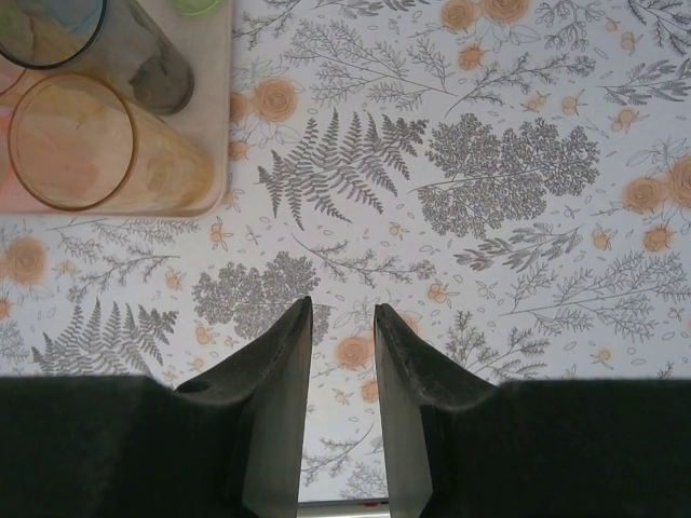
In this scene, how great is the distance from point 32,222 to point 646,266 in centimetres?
56.5

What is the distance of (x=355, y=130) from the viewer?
37.7 centimetres

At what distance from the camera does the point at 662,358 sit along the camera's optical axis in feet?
1.176

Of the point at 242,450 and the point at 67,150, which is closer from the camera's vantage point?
the point at 242,450

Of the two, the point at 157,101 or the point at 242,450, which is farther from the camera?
the point at 157,101

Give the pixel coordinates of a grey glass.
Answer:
(135,59)

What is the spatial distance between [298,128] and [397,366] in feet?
1.077

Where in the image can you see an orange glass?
[97,151]

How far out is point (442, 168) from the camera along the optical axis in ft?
1.216

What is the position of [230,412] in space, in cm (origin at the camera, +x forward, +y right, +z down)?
(5.0, -1.4, 1.8)

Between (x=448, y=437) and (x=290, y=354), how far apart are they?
5.2cm

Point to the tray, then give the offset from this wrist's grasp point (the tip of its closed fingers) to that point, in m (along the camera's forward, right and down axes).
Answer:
[221, 119], offset (0.234, -0.112, -0.144)

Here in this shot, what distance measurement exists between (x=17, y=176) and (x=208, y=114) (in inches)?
6.65

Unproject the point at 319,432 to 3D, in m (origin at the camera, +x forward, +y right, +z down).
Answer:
(0.390, -0.026, 0.161)

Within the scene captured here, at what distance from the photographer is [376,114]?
1.228ft

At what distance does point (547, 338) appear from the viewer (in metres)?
0.367

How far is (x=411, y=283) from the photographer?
1.235ft

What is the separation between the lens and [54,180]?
0.265 meters

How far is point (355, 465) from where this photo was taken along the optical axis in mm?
388

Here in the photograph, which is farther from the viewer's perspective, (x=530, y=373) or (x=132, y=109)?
(x=530, y=373)
